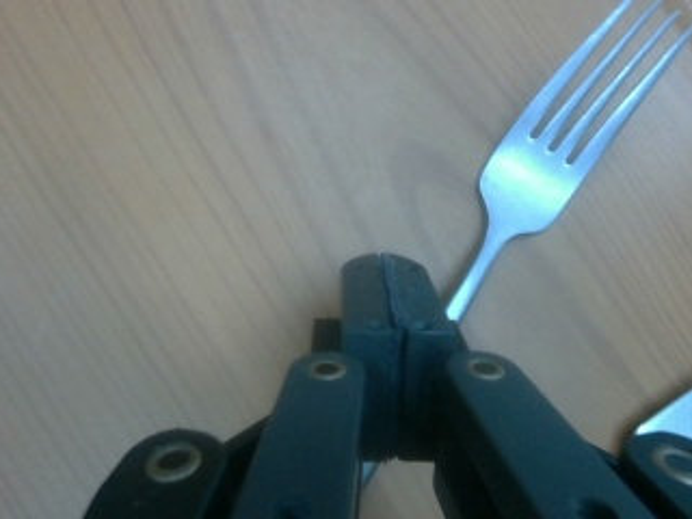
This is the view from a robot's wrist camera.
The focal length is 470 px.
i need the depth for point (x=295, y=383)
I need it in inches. Looks like 2.6 in.
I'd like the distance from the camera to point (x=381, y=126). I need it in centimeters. Estimated at 12.5 cm.
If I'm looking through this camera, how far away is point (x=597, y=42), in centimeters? Roughly 14.4 cm.
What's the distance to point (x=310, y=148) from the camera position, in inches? Its depth is about 4.7 in.
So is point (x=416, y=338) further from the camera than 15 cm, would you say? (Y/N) N
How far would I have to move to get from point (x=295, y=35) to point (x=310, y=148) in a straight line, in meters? Around 0.033 m, point to point.
